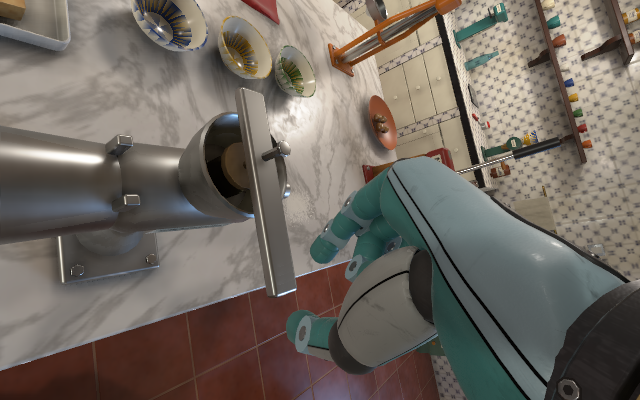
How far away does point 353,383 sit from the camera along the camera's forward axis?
2056 mm

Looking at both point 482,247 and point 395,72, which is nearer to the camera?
point 482,247

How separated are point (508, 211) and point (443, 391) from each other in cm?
354.6

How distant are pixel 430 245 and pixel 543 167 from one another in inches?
116.13

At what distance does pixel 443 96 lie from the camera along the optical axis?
2.36m

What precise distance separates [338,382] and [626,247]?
2.16 m

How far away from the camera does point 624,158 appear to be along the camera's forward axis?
2215 millimetres

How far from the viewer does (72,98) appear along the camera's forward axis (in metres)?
0.41

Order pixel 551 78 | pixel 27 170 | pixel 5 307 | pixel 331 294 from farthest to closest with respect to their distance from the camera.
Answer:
1. pixel 551 78
2. pixel 331 294
3. pixel 5 307
4. pixel 27 170

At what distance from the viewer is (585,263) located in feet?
0.23

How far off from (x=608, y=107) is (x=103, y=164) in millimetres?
3050

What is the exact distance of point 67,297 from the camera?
1.193 ft

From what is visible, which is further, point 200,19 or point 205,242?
point 200,19

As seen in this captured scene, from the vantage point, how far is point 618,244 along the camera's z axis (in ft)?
7.35

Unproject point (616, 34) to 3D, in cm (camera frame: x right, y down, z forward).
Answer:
(200.6, -112.0, 217.6)

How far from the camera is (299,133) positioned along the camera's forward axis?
2.541 ft

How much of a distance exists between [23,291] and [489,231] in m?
0.44

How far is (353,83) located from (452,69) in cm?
159.6

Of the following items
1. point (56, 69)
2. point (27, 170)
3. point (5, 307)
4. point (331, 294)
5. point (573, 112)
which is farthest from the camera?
point (573, 112)

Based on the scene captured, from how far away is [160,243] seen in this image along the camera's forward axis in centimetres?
45.8

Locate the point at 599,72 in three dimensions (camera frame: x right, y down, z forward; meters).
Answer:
(1.987, -0.906, 2.287)

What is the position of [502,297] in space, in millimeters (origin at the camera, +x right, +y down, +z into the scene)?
(40, 21, 70)

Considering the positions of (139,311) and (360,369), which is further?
(139,311)
